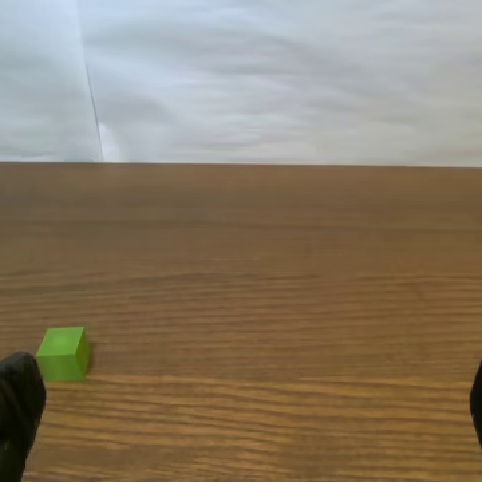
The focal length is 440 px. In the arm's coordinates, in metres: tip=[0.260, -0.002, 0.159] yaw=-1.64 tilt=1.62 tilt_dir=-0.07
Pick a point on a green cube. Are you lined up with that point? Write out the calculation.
Green cube: pixel (64, 354)
Where the gripper would land if lowered vertically: below the picture
Offset right in the picture ≈ -0.140 m
Offset up in the picture ≈ 0.134 m
Picture right, in the arm's axes = (cos(yaw), sin(yaw)) = (cos(-1.64), sin(-1.64)) = (-0.069, -0.998)
Picture up, in the arm's axes = (-sin(yaw), cos(yaw)) = (0.998, -0.069)
Move = offset right × picture right + offset up × picture up = -0.140 × (-0.069, -0.998) + 0.134 × (0.998, -0.069) = (0.143, 0.130) m
Goal = tip + move = (0.260, -0.002) + (0.143, 0.130) = (0.403, 0.128) m
Length of the move = √(0.143² + 0.130²) = 0.193 m
Lined up (within 0.02 m)? 0.193 ≥ 0.02, so no
